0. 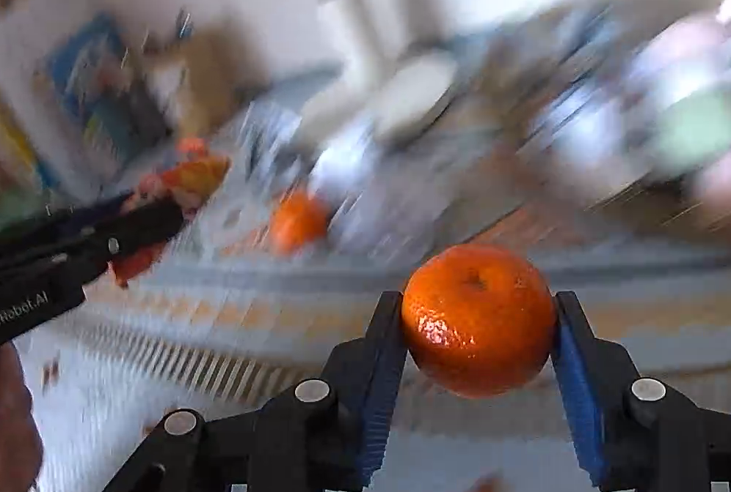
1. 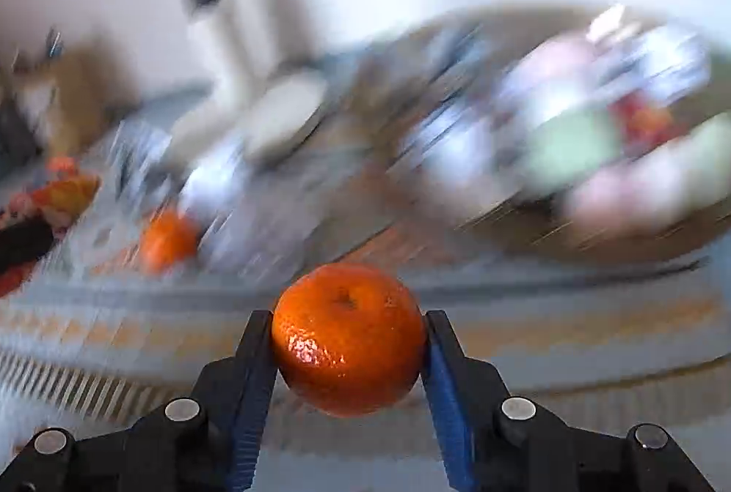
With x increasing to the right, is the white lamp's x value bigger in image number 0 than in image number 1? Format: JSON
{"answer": "yes"}
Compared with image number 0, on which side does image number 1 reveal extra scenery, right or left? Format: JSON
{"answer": "right"}
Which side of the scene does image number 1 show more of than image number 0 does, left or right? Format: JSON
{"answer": "right"}
